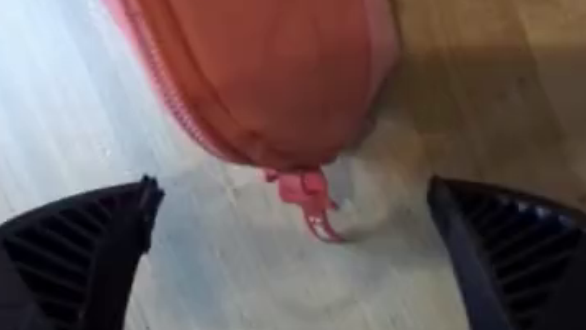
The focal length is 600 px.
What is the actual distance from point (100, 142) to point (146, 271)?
0.058 meters

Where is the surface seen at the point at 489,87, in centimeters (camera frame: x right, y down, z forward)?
(6.8, -2.7, 20.7)

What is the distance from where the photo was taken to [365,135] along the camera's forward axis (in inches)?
8.69

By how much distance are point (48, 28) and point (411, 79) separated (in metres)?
0.150

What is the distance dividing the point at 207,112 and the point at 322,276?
0.386 ft

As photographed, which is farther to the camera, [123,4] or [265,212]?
[265,212]

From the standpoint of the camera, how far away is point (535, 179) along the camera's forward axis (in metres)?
0.208

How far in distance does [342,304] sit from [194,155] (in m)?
0.083

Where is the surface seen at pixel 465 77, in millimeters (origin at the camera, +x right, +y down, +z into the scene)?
(60, -30, 208)

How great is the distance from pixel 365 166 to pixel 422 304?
5.6 centimetres

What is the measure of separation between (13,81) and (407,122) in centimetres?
16.8

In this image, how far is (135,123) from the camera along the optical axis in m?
0.246

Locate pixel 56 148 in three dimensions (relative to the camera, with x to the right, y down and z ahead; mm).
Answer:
(-102, -7, 258)

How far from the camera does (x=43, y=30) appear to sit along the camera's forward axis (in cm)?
24.9

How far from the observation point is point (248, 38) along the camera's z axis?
143mm

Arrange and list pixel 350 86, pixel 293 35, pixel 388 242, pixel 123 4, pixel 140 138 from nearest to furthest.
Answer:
pixel 123 4 → pixel 293 35 → pixel 350 86 → pixel 388 242 → pixel 140 138

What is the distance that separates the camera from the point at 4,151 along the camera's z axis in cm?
26.5

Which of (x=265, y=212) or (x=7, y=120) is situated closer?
(x=265, y=212)

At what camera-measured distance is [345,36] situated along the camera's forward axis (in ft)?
0.578

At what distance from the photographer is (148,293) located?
0.258 metres

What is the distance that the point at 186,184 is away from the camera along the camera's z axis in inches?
9.62

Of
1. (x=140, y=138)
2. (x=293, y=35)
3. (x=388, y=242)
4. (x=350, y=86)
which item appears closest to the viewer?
(x=293, y=35)

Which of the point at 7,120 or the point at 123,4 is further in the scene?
the point at 7,120
